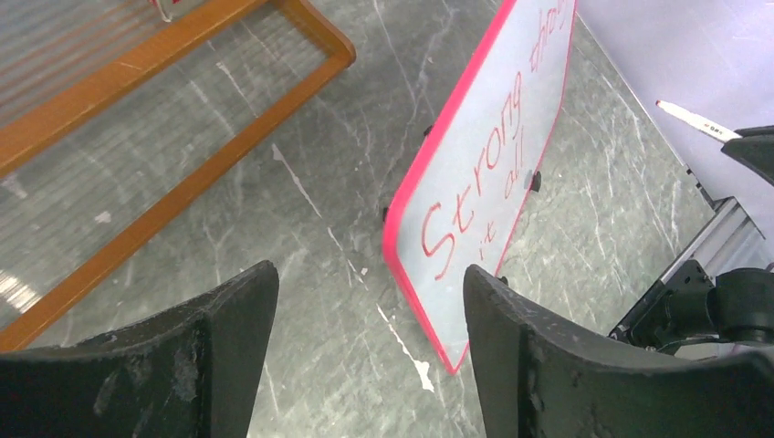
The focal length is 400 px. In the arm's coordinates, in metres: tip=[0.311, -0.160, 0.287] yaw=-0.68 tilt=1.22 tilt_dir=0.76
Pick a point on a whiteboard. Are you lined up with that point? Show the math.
Whiteboard: pixel (460, 195)
Where the gripper would land if lowered vertically: (289, 317)
Error right in the picture ≈ 0.082 m
Error up in the picture ≈ 0.067 m
Picture right, in the arm's axes = (cos(yaw), sin(yaw)) = (cos(-0.68), sin(-0.68)) = (0.778, -0.629)
Picture up, in the arm's axes = (-sin(yaw), cos(yaw)) = (0.629, 0.778)
Move = error right × picture right + error up × picture up = 0.082 × (0.778, -0.629) + 0.067 × (0.629, 0.778) = (0.106, 0.001) m
New position = tip + move = (0.311, -0.160) + (0.106, 0.001) = (0.417, -0.159) m
Length of the move = √(0.106² + 0.001²) = 0.106 m
Lined up (within 0.02 m)? 0.106 ≥ 0.02, so no
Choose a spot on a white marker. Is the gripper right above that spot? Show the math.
White marker: pixel (702, 123)
Where the gripper would land if lowered vertically: (289, 317)
Error right in the picture ≈ 0.294 m
Error up in the picture ≈ 0.147 m
Picture right, in the arm's axes = (cos(yaw), sin(yaw)) = (cos(-0.68), sin(-0.68)) = (0.778, -0.629)
Picture up, in the arm's axes = (-sin(yaw), cos(yaw)) = (0.629, 0.778)
Move = error right × picture right + error up × picture up = 0.294 × (0.778, -0.629) + 0.147 × (0.629, 0.778) = (0.321, -0.071) m
New position = tip + move = (0.311, -0.160) + (0.321, -0.071) = (0.632, -0.231) m
Length of the move = √(0.321² + (-0.071)²) = 0.329 m
Lined up (within 0.02 m)? 0.329 ≥ 0.02, so no
